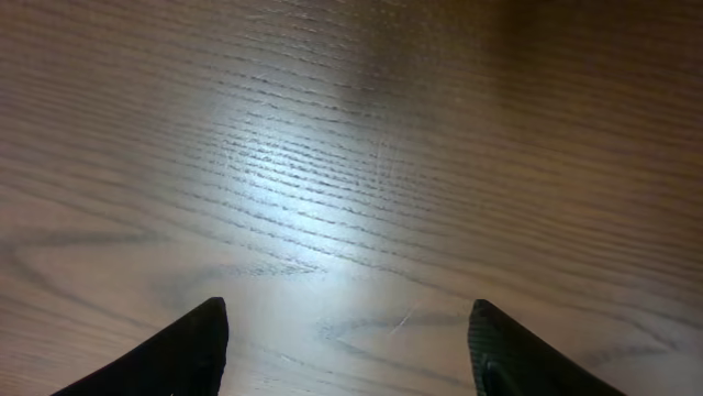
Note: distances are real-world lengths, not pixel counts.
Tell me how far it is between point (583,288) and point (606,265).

16 mm

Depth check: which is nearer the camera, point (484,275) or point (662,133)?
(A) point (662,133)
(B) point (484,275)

(A)

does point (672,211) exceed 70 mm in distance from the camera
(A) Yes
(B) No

(A)

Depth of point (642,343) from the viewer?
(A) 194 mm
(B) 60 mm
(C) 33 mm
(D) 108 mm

(A)

